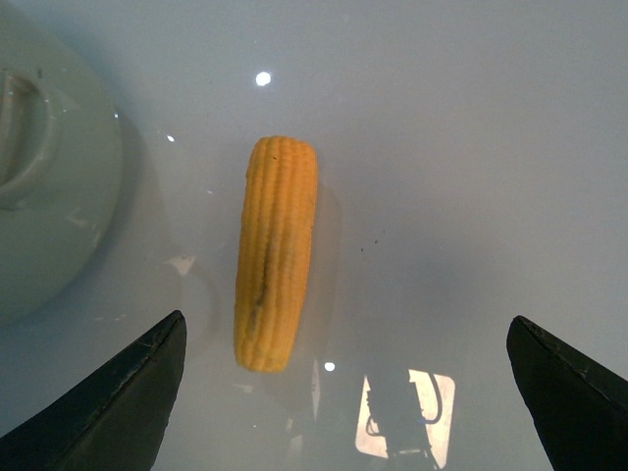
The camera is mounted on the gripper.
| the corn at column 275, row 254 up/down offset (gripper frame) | Down by 2.4 inches. |
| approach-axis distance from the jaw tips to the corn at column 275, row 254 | 5.1 inches. |
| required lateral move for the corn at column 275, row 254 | Left. |
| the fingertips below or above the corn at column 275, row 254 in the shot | Below. |
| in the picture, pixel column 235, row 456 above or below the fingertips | Below. |
